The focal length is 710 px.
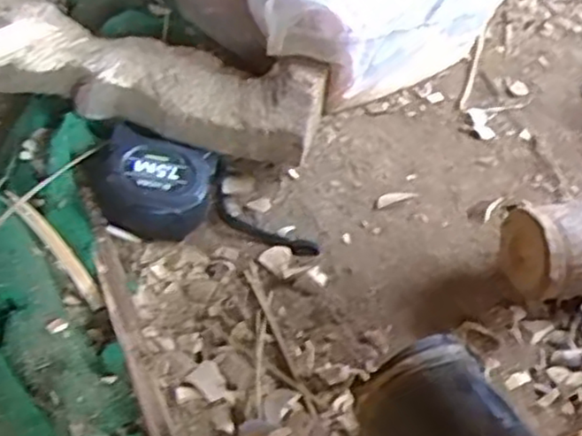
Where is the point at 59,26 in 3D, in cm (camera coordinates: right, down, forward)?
(-19.0, -15.7, 57.9)

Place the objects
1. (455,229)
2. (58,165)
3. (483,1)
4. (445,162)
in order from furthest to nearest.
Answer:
(483,1), (445,162), (455,229), (58,165)

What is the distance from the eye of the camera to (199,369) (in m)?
0.45

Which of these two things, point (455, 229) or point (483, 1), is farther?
point (483, 1)

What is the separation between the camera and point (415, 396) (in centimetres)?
38.0

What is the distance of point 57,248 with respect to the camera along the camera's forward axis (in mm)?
478

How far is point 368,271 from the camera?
20.38 inches

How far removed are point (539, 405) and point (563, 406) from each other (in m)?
0.01

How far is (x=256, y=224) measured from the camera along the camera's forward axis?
54.2 centimetres

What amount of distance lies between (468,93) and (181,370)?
0.41 m

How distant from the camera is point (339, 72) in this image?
23.26 inches

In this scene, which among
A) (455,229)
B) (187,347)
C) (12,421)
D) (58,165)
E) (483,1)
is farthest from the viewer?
(483,1)

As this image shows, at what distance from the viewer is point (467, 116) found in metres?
0.67

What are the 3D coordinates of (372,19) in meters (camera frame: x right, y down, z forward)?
(0.066, -0.161, 0.579)

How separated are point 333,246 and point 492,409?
0.19m

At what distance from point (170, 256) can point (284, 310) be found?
94mm

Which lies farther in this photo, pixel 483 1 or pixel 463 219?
pixel 483 1

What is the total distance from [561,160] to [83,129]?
16.28 inches

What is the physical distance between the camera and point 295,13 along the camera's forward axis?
1.866 ft

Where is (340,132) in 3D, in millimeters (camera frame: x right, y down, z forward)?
(44, -76, 633)

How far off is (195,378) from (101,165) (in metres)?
0.18

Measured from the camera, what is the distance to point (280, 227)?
0.54m
